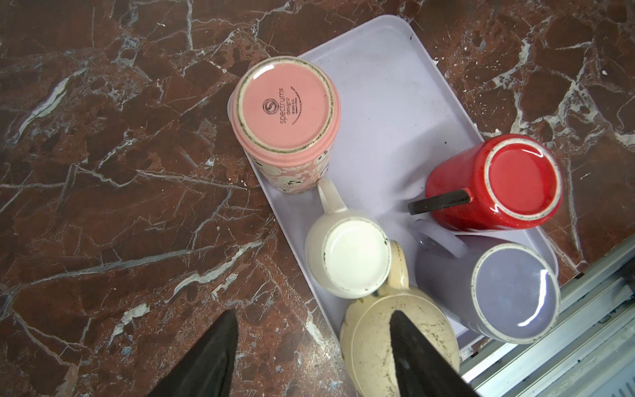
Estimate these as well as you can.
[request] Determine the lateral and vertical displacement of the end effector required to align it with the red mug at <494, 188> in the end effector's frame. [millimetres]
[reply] right: 159 millimetres, up: 7 millimetres
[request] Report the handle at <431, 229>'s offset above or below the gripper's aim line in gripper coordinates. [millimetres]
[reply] down: 37 millimetres
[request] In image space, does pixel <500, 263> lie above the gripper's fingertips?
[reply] yes
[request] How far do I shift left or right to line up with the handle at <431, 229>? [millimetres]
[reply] right: 115 millimetres
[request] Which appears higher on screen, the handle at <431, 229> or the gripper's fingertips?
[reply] the handle at <431, 229>
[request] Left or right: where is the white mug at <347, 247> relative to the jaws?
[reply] right
